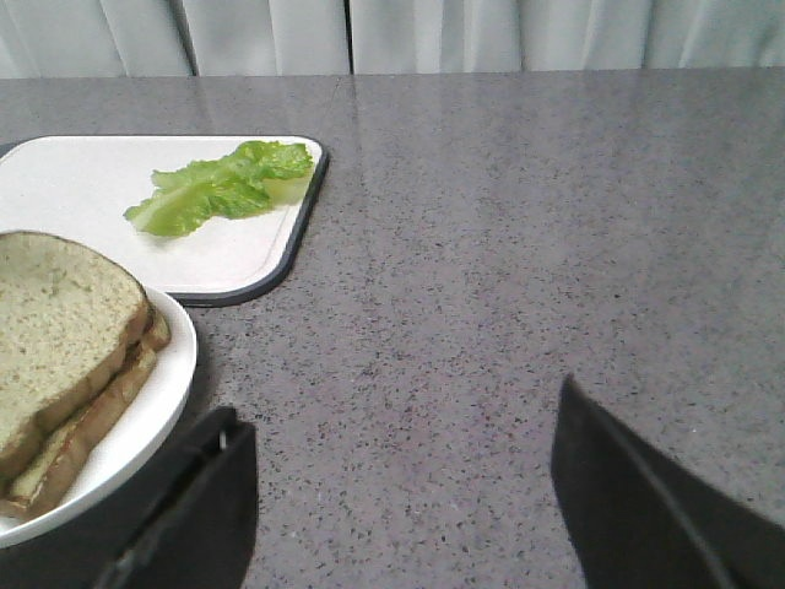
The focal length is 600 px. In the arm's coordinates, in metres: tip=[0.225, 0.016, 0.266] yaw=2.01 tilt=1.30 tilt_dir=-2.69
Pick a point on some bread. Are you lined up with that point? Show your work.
Bread: pixel (75, 312)
Where the gripper would land if it went straight down: below the picture
Gap right in the picture: about -0.180 m
Gap up in the picture: about 0.182 m
Picture right, in the arm's axes = (cos(yaw), sin(yaw)) = (cos(2.01), sin(2.01)) = (-0.425, 0.905)
Picture up, in the arm's axes = (-sin(yaw), cos(yaw)) = (-0.905, -0.425)
Move = gap right * picture right + gap up * picture up = -0.180 * (-0.425, 0.905) + 0.182 * (-0.905, -0.425) = (-0.088, -0.240) m
New position = tip + move = (0.225, 0.016) + (-0.088, -0.240) = (0.137, -0.224) m
Distance to move = sqrt((-0.088)^2 + (-0.240)^2) = 0.256 m
Lined up (within 0.02 m)? 0.256 >= 0.02, so no
